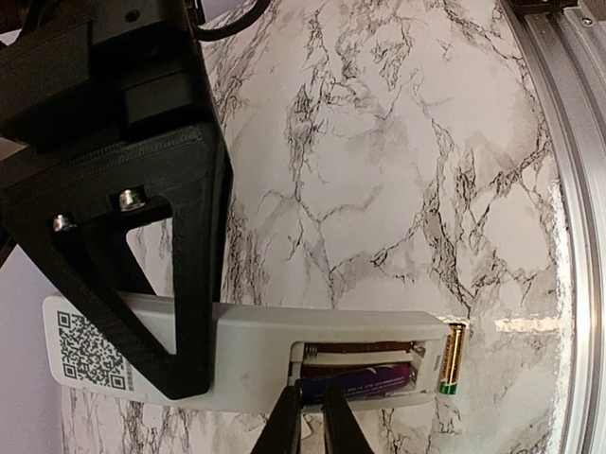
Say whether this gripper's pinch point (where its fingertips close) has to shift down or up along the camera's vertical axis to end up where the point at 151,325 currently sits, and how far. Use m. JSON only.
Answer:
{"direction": "up", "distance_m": 0.025}

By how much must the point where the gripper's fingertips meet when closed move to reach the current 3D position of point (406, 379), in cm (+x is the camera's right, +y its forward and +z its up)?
(3.5, 1.4, -0.1)

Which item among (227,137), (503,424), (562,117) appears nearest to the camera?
(503,424)

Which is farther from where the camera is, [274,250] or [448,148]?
[274,250]

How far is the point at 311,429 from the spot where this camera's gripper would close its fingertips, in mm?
134

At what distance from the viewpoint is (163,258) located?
343 mm

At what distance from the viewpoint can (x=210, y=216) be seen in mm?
75

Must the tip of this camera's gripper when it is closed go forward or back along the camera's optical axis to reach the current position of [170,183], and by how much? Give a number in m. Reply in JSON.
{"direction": "back", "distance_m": 0.024}

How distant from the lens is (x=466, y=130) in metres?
0.205

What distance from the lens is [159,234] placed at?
14.20 inches

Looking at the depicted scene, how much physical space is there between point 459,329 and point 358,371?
93mm

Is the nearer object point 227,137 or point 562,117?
point 562,117

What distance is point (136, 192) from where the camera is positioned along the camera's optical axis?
6.9 cm

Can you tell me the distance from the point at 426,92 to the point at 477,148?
0.224 ft

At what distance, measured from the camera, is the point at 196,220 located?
0.243ft

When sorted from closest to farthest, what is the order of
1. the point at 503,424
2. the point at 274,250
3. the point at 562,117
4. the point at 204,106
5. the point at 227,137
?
the point at 204,106, the point at 503,424, the point at 562,117, the point at 274,250, the point at 227,137

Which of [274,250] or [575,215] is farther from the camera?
[274,250]

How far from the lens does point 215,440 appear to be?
0.769 ft

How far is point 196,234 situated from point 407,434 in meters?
0.178

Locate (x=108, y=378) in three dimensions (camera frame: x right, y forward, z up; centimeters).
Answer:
(-6.8, 8.6, -4.9)

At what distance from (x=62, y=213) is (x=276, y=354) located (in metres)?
0.075

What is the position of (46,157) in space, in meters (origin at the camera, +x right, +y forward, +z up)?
(-0.066, 0.060, 0.019)

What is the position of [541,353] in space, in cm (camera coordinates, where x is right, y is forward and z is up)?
(13.4, 14.2, -6.9)

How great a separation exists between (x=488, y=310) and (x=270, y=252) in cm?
17.2

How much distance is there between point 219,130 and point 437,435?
197mm

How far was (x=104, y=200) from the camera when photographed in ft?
0.217

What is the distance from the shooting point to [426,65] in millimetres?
238
